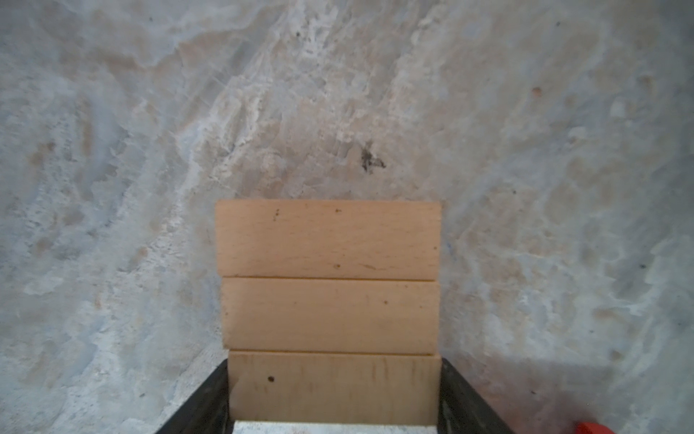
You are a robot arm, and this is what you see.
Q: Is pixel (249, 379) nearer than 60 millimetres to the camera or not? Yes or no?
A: No.
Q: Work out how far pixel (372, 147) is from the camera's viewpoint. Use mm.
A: It's 92 millimetres away.
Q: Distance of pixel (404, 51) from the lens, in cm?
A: It's about 8.8 centimetres away.
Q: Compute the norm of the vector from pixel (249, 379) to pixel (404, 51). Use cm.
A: Looks like 12.2 centimetres.
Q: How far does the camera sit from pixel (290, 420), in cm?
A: Looks like 8.4 centimetres.
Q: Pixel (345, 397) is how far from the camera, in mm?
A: Depth: 84 millimetres.
